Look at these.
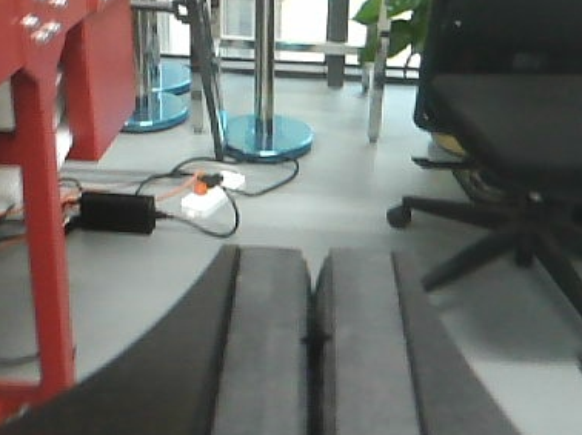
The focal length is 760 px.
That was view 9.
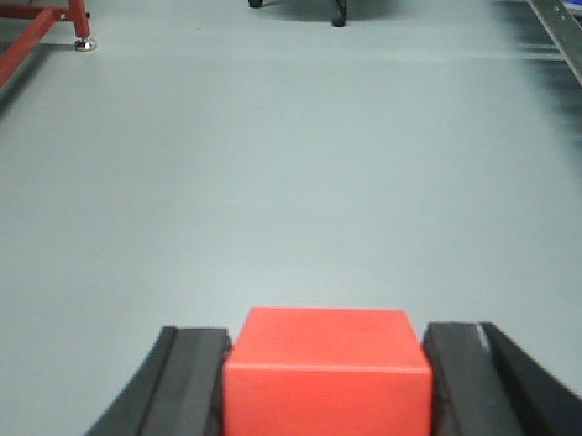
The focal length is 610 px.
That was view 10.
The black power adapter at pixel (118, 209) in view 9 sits 207 cm from the camera.
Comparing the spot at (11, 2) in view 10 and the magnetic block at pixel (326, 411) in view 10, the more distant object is the spot at (11, 2) in view 10.
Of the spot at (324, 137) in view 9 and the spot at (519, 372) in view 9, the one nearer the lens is the spot at (519, 372) in view 9.
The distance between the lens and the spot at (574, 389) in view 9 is 144 cm.
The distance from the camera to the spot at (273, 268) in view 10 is 147 cm.
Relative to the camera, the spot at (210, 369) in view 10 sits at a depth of 11 cm.
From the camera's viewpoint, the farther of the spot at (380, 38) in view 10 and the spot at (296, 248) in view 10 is the spot at (380, 38) in view 10.
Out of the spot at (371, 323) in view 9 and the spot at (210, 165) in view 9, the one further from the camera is the spot at (210, 165) in view 9.
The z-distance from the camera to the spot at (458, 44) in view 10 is 238 cm.
